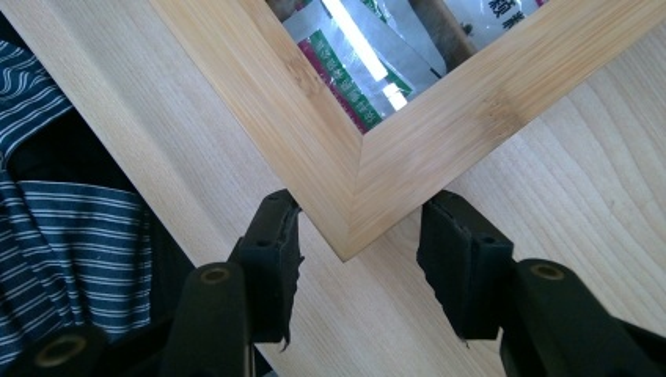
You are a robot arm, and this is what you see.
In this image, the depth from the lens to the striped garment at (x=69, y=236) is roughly 216 mm.
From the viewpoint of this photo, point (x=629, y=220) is 200 mm away.
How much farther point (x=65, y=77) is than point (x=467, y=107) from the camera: 104 mm.
